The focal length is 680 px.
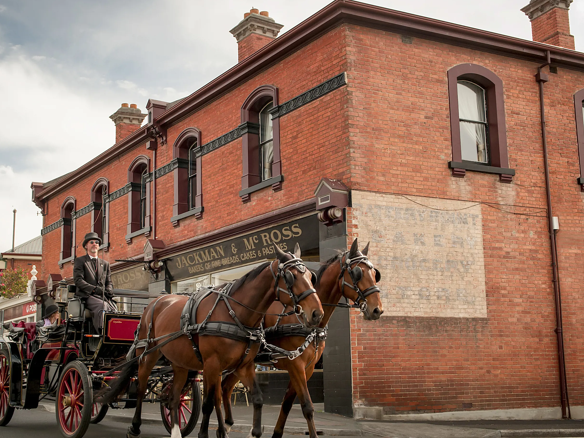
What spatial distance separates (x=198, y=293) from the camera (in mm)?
8228

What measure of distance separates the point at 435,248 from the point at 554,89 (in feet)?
17.3

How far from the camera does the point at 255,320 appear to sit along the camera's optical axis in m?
7.44

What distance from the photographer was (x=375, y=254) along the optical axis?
1293 centimetres

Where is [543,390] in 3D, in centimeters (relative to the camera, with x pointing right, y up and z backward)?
(525, -357, -1396)

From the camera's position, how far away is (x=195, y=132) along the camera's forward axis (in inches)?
725

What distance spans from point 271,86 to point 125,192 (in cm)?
848

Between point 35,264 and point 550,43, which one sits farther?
point 35,264

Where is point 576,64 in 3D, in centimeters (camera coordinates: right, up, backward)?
(665, 361, -1582)

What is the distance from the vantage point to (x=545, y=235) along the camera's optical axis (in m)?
14.7

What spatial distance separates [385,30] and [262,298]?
833 centimetres

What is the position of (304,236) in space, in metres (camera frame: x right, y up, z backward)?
(0.26, -0.36, -14.07)

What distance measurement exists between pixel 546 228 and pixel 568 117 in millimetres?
2841

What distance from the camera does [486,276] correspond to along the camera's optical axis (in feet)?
45.3

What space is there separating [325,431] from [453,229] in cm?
537

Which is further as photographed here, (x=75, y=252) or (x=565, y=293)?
(x=75, y=252)

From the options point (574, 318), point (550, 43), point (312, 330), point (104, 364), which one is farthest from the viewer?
point (550, 43)

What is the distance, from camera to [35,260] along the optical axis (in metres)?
45.0

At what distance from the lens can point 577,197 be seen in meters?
15.4

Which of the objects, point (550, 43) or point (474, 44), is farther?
point (550, 43)

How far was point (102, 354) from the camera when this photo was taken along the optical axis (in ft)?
30.8

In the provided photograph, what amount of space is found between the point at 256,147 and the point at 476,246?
5693 millimetres

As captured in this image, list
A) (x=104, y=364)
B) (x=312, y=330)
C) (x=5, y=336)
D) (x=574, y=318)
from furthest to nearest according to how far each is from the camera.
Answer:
(x=574, y=318) → (x=5, y=336) → (x=104, y=364) → (x=312, y=330)
